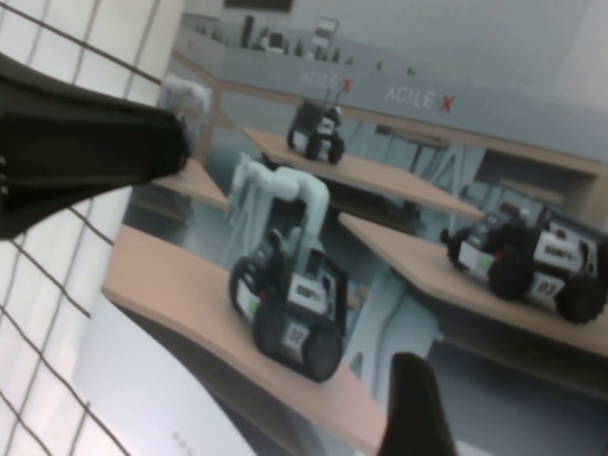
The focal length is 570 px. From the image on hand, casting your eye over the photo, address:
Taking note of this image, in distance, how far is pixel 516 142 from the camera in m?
0.163

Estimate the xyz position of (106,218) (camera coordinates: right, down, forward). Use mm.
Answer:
(-94, -11, 280)

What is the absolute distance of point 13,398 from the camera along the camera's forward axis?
32.1 centimetres

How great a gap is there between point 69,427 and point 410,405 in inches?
9.65

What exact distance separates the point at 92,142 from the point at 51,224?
0.471 feet

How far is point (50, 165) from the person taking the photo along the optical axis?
181 mm

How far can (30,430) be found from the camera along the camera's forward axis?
310 mm

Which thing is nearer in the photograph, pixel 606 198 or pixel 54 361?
pixel 606 198

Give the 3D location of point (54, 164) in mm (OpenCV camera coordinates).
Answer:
(-77, -24, 181)

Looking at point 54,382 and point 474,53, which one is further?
point 54,382

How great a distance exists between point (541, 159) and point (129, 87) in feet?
0.633

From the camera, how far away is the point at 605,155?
0.494 ft

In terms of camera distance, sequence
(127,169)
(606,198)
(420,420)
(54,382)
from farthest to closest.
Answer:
(54,382)
(127,169)
(606,198)
(420,420)

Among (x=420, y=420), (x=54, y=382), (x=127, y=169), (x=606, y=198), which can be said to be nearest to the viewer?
(x=420, y=420)

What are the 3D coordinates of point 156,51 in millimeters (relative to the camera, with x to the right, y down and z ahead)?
(-66, -85, 263)

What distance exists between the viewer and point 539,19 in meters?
0.161

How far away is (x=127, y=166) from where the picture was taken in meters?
0.190

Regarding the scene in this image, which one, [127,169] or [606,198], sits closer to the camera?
[606,198]

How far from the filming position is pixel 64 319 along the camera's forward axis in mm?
297

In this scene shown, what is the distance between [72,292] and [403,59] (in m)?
0.203

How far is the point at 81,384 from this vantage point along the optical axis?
0.279m

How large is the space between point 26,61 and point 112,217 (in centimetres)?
12.3
